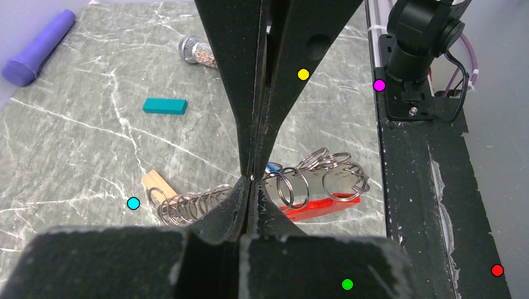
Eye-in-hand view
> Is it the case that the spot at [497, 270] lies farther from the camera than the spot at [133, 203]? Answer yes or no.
No.
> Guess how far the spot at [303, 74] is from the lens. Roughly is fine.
Approximately 0.09 m.
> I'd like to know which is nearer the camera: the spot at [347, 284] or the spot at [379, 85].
The spot at [347, 284].
